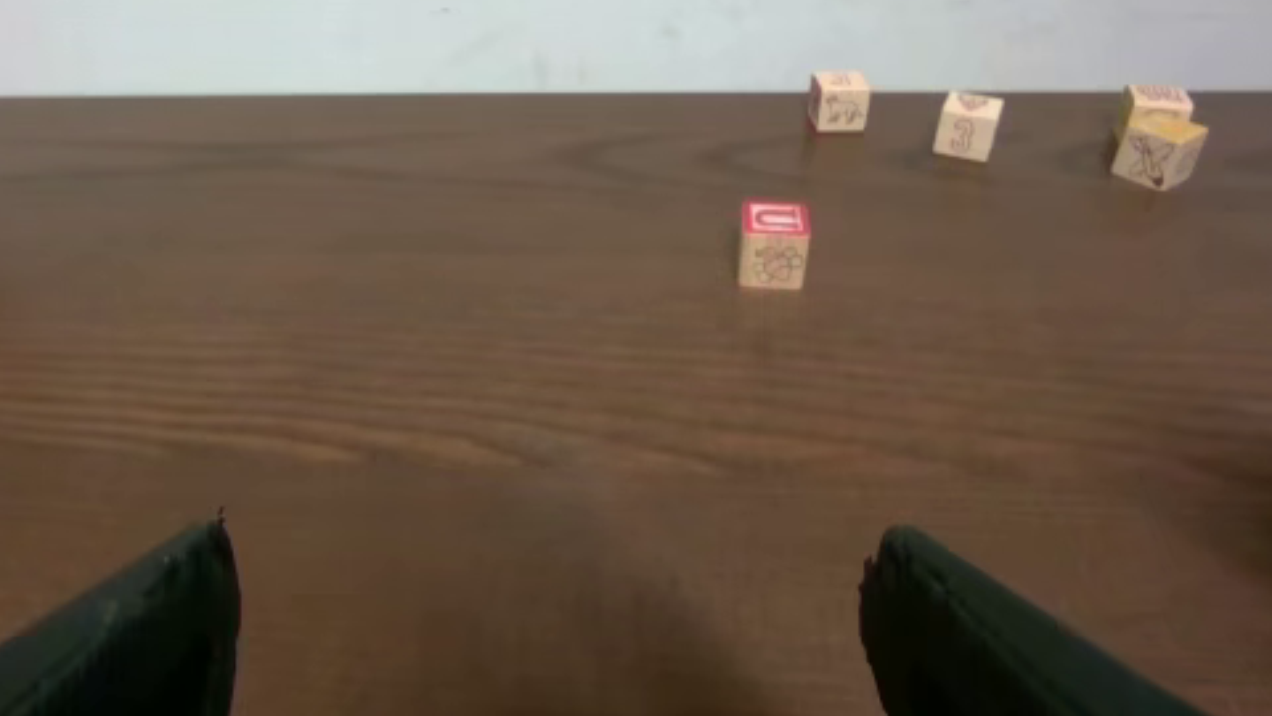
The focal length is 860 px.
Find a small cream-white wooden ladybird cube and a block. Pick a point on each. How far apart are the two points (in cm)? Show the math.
Small cream-white wooden ladybird cube: at (772, 221), depth ≈ 39.6 cm
Block: at (1162, 147), depth ≈ 45.7 cm
Gap across the image ≈ 23.0 cm
Depth gap = 45.7 − 39.6 = 6.1 cm
Distance = √(gap across the image² + depth gap²) = √(23.0² + 6.1²) = 23.8 cm
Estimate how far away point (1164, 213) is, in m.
0.45
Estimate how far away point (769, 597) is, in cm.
27.1
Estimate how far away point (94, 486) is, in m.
0.32
